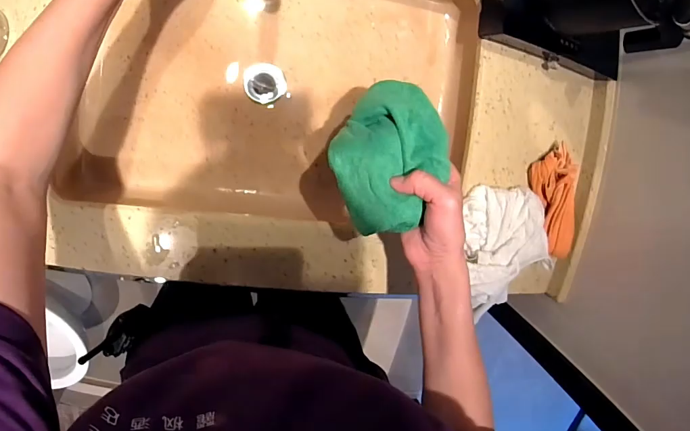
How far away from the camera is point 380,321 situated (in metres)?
1.566

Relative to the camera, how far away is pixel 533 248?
0.596m

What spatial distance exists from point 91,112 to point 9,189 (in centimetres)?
39.9

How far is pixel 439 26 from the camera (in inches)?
24.36

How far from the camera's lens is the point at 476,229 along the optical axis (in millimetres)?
584

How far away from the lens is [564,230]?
60.1 cm

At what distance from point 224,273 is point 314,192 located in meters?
0.185

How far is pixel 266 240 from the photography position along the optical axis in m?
0.535

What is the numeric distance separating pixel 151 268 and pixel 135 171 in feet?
0.530

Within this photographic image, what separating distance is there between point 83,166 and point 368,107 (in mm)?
433

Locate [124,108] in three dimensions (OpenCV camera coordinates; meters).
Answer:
(-0.321, -0.160, 0.536)

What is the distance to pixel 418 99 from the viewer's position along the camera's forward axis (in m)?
0.420

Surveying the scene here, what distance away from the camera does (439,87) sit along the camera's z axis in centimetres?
63.9

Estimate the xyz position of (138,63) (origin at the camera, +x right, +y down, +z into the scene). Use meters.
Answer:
(-0.297, -0.227, 0.528)

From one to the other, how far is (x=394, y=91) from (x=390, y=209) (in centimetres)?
12.7

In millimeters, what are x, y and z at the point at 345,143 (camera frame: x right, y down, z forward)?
(1, -70, 405)

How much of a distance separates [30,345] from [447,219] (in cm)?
34.6

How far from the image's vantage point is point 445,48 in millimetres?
626

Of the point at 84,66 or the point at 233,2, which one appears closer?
the point at 84,66
